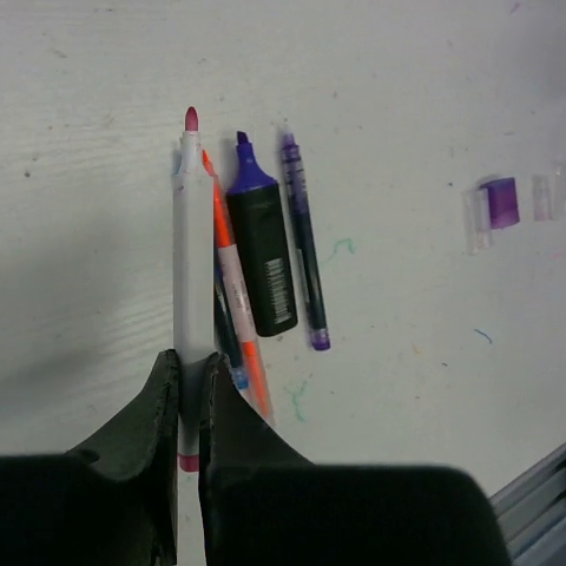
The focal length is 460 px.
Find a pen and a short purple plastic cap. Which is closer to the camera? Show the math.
Pen: at (289, 153), depth ~ 22.7 cm
Short purple plastic cap: at (501, 189), depth ~ 30.5 cm
Compare the depths: 22.7 < 30.5
Closer: pen
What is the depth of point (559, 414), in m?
0.396
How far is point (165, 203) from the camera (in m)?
0.206
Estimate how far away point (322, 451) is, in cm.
26.8
